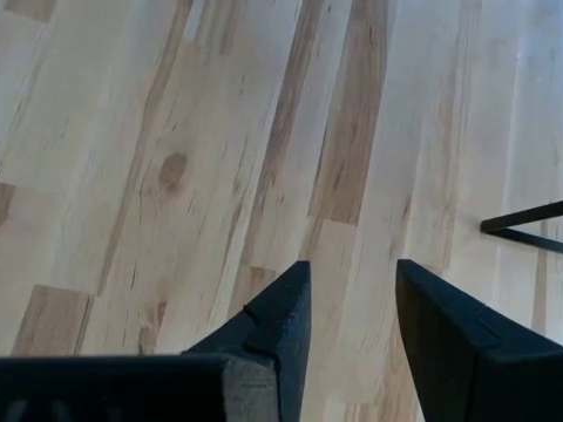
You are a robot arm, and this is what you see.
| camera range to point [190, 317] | 0.289 m |
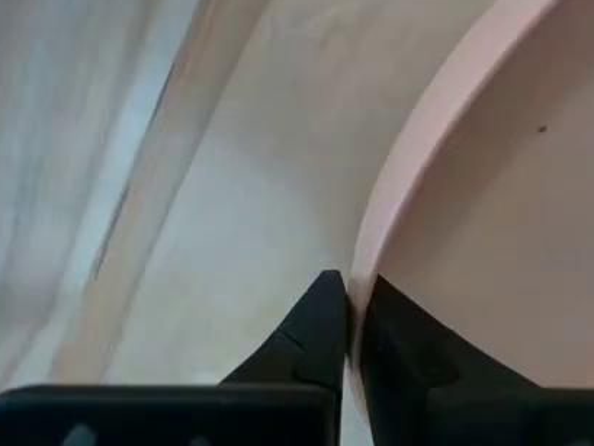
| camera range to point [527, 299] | 0.136 m |
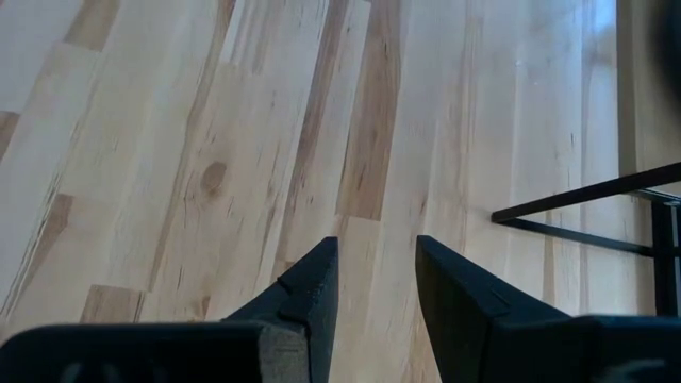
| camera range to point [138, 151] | 0.290 m |
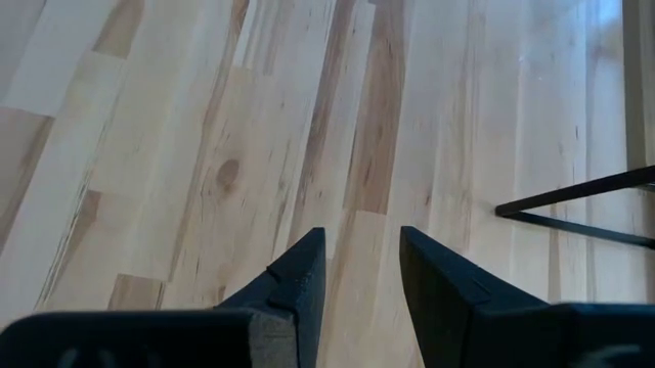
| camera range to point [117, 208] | 0.284 m |
